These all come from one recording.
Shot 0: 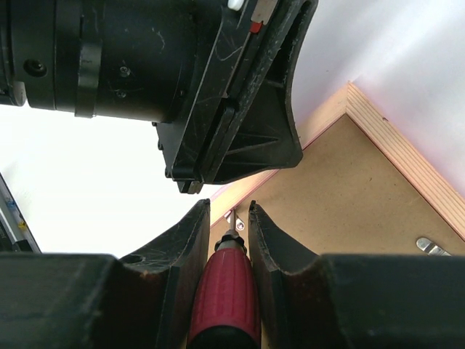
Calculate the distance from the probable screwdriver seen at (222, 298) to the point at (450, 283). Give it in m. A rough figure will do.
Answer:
about 0.06 meters
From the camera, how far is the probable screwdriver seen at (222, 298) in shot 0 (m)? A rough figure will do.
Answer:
about 0.08 meters
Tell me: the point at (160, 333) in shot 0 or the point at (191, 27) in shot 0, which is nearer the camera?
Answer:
the point at (160, 333) in shot 0
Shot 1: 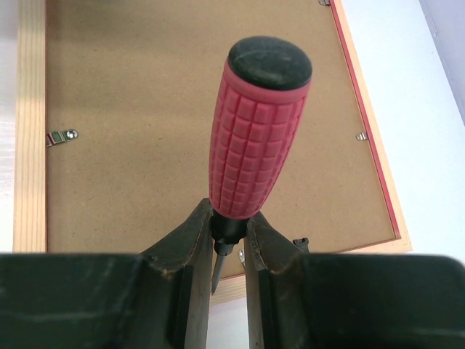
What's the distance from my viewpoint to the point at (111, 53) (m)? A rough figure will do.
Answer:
about 0.21 meters
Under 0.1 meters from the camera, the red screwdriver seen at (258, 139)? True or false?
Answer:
true
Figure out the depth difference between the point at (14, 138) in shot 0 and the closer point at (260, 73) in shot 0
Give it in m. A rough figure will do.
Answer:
about 0.25 meters
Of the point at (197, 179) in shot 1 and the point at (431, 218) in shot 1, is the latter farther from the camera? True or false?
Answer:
true
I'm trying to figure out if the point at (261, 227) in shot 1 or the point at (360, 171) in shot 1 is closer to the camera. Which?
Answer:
the point at (261, 227) in shot 1
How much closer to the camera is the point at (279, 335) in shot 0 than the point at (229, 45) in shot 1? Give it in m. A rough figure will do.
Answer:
0.20 meters
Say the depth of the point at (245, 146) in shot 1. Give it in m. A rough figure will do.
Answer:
about 0.07 meters
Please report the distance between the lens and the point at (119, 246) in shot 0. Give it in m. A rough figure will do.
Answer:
about 0.30 meters
